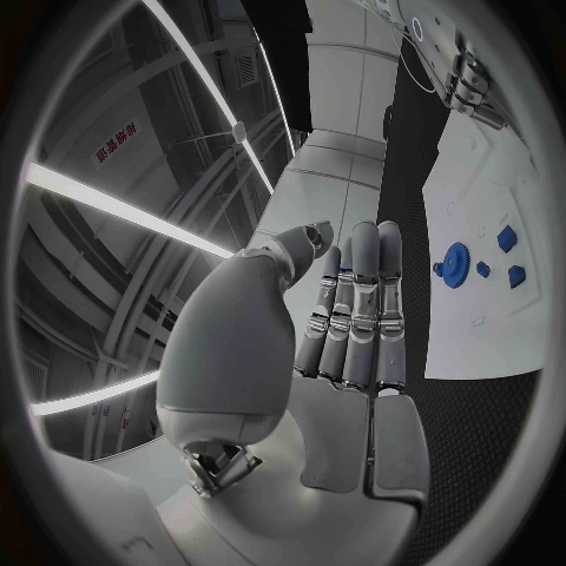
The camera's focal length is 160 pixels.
Depth-wise, which is further back, the point at [406, 131] or the point at [150, 302]? Answer in JSON.
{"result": "point at [150, 302]"}
Depth-wise, which is further back, the point at [355, 203] or the point at [389, 153]? Answer in JSON.
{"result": "point at [355, 203]"}
Depth-wise, which is further back, the point at [298, 314] or the point at [214, 223]? Answer in JSON.
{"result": "point at [214, 223]"}
In this picture, how far from the camera is the point at [269, 221]? (in m) Answer in JSON.
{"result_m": 1.66}
